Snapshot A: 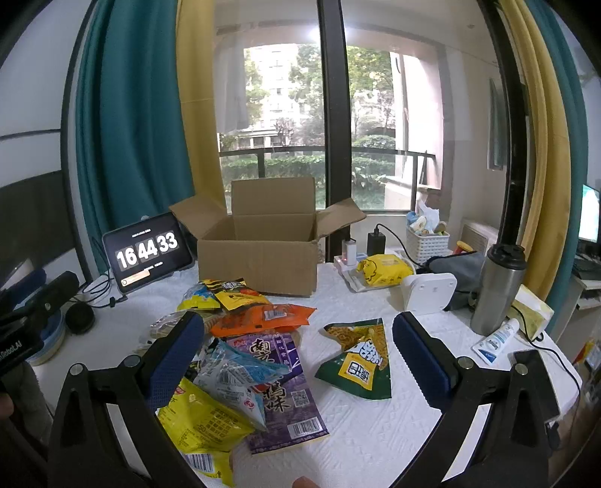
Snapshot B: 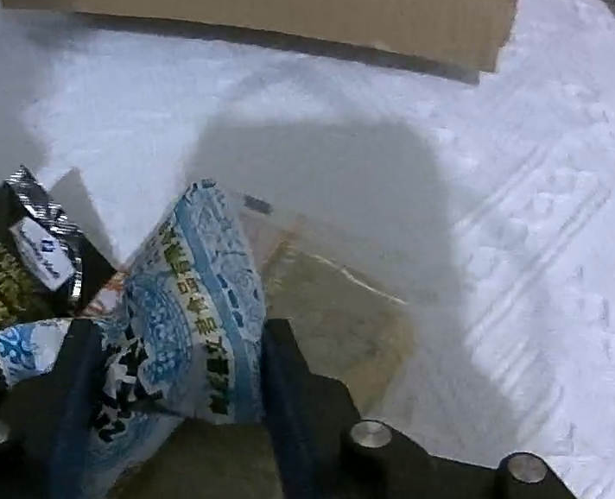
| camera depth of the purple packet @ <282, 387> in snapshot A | 25.6 centimeters |
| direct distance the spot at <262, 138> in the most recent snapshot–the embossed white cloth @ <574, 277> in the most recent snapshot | 13.1 centimeters |
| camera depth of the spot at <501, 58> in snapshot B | 23.2 centimeters |
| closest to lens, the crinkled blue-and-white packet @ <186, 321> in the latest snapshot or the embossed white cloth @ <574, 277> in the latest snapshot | The crinkled blue-and-white packet |
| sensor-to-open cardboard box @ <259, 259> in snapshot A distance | 47.5 centimeters |
